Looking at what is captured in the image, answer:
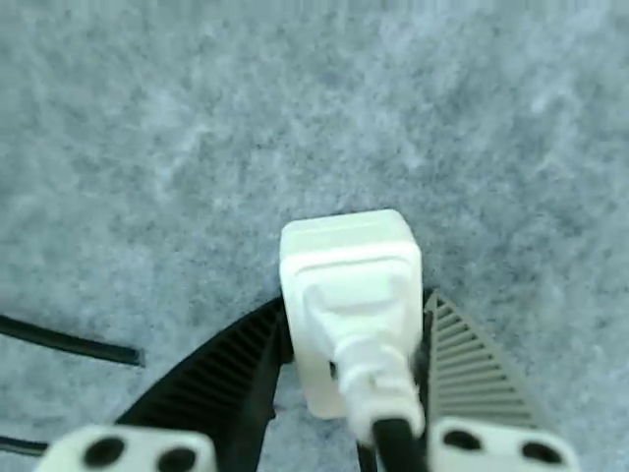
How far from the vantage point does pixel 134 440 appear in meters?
0.073

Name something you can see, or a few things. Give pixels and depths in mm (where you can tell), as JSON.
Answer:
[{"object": "black cord", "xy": [393, 437]}, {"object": "white plug", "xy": [349, 280], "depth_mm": 91}]

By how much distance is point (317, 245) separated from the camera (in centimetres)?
9.3

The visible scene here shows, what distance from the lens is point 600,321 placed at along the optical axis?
12.6 centimetres

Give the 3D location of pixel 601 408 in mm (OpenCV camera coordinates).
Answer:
(96, 57, 149)

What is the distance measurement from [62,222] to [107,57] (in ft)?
0.127

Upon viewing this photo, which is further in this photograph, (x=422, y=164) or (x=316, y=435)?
(x=316, y=435)

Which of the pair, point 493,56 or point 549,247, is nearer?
point 493,56

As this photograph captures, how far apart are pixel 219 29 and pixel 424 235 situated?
6.3 centimetres

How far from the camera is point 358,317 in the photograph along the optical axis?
88 millimetres

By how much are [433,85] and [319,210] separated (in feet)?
0.117

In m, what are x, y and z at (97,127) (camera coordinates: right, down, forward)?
(-0.043, -0.022, 0.089)

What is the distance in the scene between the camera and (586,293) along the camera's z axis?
0.120 m

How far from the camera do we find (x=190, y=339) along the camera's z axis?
0.393ft

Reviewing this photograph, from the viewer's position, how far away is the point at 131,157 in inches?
3.63

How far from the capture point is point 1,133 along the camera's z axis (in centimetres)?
8.8
